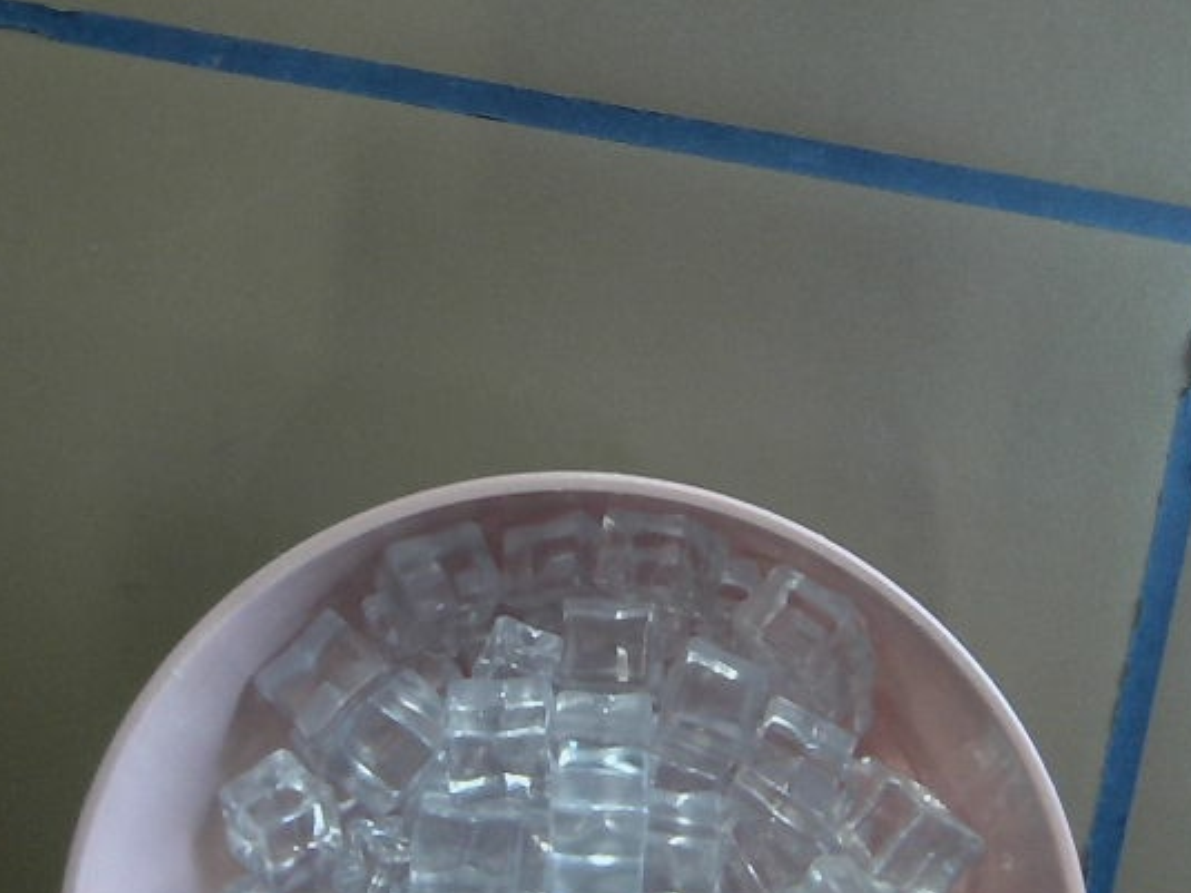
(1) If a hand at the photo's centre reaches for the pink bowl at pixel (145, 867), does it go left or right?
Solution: left
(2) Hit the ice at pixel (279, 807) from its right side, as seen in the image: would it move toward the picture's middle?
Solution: no
